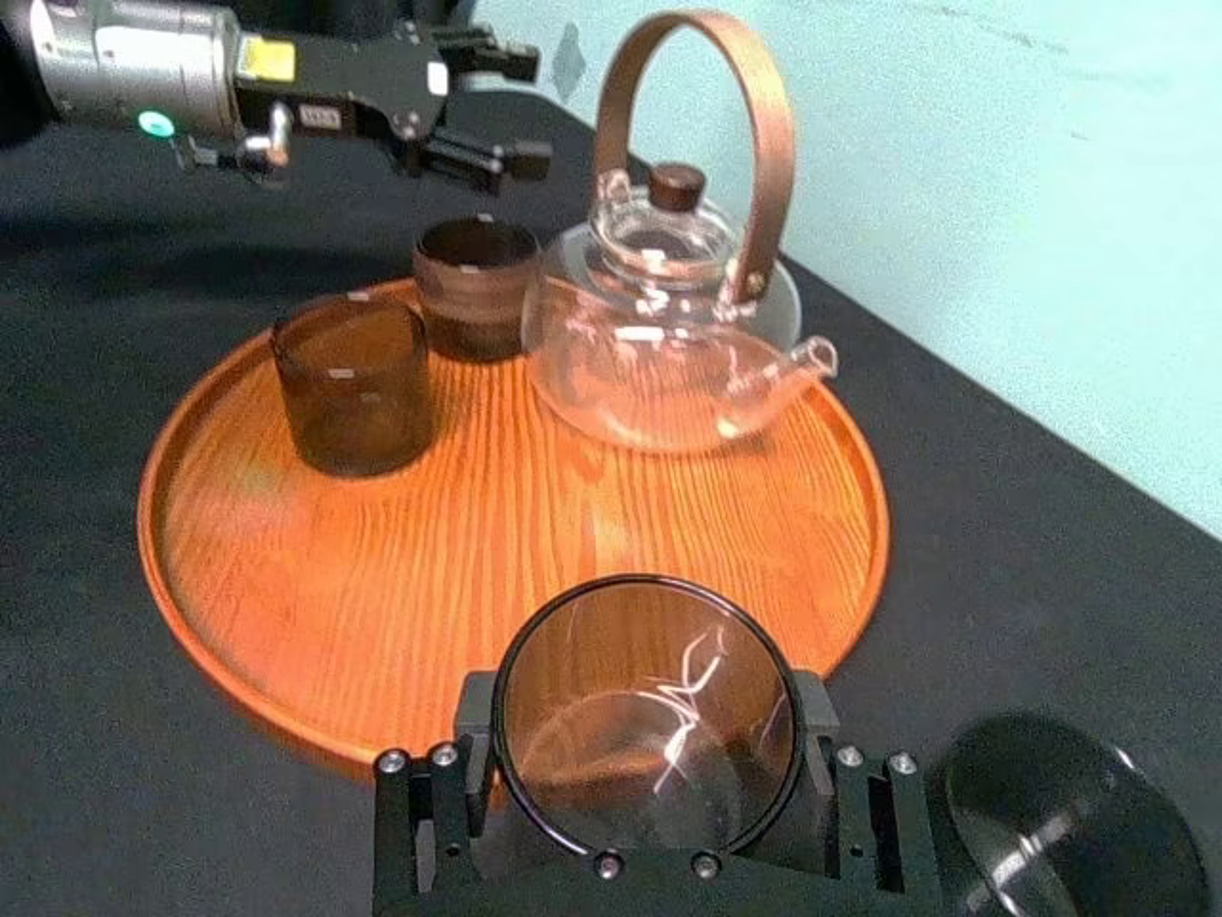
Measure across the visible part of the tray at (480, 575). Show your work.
Actual span ~ 28.7 cm
Opposite edges: (140, 533), (876, 598)
Span in the image = sqrt((876 - 140)**2 + (598 - 533)**2) = 739 px
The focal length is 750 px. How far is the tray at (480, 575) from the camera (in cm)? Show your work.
Distance from the camera = focal length * actual span / span in the image = 750 * 28.7 / 739 = 29.1 cm
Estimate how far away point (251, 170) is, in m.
0.36
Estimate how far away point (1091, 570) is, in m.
0.34
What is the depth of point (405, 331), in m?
0.35
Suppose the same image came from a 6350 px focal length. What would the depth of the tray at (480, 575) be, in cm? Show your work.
Distance from the camera = focal length * actual span / span in the image = 6350 * 28.7 / 739 = 246.6 cm
